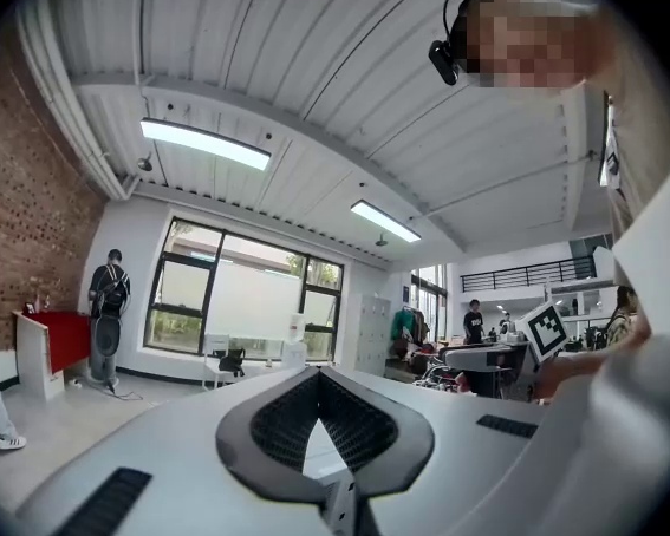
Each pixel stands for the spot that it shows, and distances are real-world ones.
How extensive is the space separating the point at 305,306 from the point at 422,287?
3809 mm

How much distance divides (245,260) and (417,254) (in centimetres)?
357.6

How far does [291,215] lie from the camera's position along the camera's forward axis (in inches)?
113.10

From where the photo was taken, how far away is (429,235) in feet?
10.000

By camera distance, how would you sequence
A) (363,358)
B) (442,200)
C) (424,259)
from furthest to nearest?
(424,259)
(363,358)
(442,200)

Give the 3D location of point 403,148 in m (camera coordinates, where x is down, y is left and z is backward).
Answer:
(-1.164, -0.678, -1.538)

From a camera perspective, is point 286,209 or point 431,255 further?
point 431,255

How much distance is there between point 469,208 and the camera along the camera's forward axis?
218.7cm

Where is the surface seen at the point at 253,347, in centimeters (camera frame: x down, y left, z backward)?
(140.1, 141.8, -275.4)

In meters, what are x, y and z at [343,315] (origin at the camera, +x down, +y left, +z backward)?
(1.035, -0.187, -3.779)

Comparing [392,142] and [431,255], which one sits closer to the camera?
[392,142]

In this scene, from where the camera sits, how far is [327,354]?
3639mm

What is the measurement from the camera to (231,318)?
261.9 centimetres

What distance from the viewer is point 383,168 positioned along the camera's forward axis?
1820 mm

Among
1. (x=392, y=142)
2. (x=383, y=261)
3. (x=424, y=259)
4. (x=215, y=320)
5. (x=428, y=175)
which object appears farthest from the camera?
(x=383, y=261)

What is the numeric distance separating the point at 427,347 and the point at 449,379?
310.0 centimetres

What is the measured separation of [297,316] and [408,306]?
3.405m

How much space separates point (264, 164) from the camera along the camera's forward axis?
1401 mm

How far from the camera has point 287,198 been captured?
2.471 meters

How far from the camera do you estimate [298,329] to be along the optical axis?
2638mm

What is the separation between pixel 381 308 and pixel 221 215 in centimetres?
346.4

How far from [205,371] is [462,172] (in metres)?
4.213
